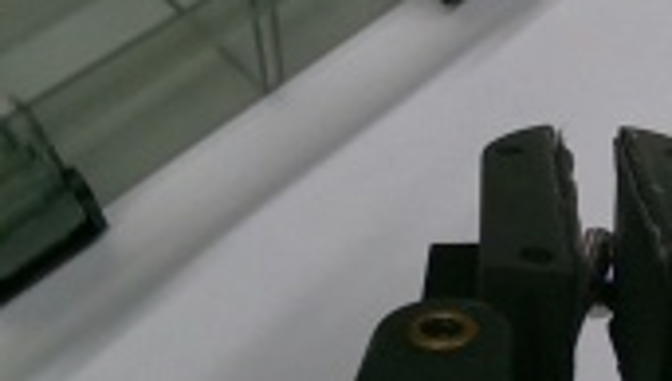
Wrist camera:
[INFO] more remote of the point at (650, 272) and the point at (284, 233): the point at (284, 233)
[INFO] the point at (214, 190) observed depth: 19 cm
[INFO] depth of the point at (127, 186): 18 cm
